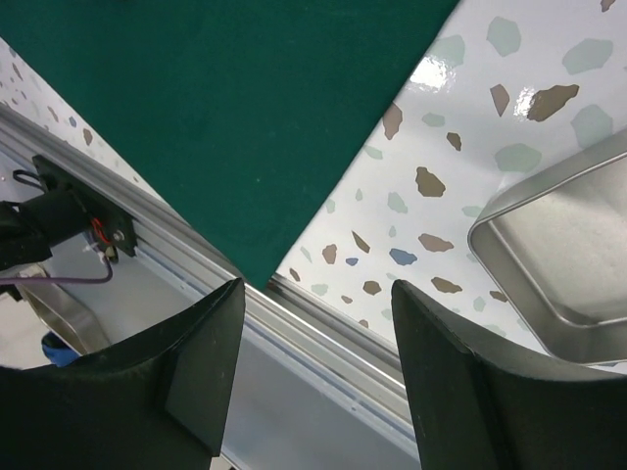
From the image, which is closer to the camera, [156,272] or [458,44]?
[458,44]

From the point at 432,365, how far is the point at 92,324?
0.881 metres

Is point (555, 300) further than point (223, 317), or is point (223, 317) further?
point (555, 300)

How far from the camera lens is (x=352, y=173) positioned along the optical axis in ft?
0.787

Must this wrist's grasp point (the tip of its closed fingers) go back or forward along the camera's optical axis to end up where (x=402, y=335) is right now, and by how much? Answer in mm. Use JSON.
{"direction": "back", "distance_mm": 20}

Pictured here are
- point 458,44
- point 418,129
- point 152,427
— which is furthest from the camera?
point 418,129

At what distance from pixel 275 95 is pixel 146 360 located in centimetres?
20.3

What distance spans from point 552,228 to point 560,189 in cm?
2.1

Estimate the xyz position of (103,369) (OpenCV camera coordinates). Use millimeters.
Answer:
(-36, 21, 64)

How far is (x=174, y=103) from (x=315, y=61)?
142mm

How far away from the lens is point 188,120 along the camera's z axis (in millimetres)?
300

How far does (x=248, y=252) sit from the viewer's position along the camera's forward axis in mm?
348

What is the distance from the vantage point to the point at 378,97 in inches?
7.94

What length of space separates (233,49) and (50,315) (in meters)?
0.893

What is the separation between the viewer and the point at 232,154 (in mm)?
292

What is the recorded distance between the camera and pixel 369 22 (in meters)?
0.184

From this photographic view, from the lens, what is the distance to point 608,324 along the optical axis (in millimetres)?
192

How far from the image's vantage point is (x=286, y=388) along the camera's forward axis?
447 mm

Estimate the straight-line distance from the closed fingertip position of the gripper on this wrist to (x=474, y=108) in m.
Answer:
0.113

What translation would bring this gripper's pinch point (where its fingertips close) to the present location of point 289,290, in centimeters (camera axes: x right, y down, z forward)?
(-2.8, 2.7, 20.6)

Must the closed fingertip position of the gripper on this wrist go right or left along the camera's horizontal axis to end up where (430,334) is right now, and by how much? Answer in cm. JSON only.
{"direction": "right", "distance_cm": 2.9}

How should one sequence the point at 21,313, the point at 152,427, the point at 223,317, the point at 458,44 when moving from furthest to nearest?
the point at 21,313 > the point at 458,44 > the point at 223,317 > the point at 152,427

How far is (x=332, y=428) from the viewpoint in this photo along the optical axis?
1.417ft

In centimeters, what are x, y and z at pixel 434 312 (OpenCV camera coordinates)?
(3.1, 2.0, 10.6)

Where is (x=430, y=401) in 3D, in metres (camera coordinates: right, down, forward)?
(0.028, 0.041, 0.097)

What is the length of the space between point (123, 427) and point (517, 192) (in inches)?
6.79

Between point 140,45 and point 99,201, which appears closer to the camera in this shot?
point 140,45
